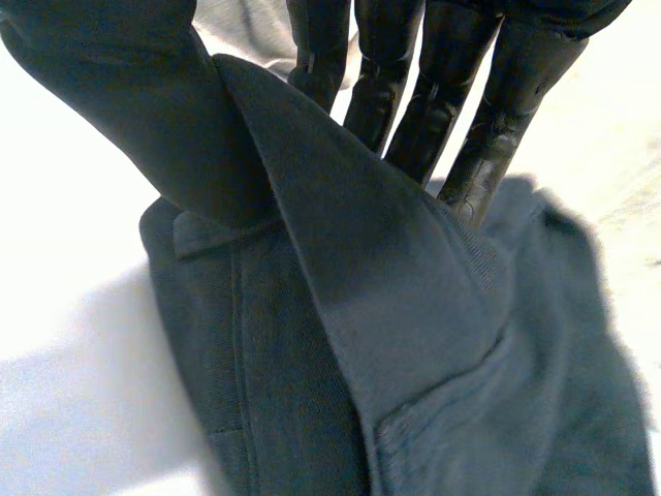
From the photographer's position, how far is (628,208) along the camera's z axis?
22.15 inches

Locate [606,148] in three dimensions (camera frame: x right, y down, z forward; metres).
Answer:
(0.402, -0.139, 0.579)

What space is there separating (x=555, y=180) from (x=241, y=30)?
0.499 m

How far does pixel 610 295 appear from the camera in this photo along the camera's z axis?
1.880 ft

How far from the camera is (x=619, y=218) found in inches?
22.41

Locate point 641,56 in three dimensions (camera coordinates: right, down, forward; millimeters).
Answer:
(434, -260, 557)

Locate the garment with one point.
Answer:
[341, 269]

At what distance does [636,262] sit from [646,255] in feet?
0.047

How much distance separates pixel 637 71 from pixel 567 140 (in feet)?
0.385

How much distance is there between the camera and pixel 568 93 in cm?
60.9

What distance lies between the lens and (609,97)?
0.578 metres

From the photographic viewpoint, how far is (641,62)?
0.557 metres

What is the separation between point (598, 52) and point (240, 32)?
1.675ft

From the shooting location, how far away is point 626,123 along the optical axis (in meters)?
0.566

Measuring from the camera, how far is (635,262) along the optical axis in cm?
55.7
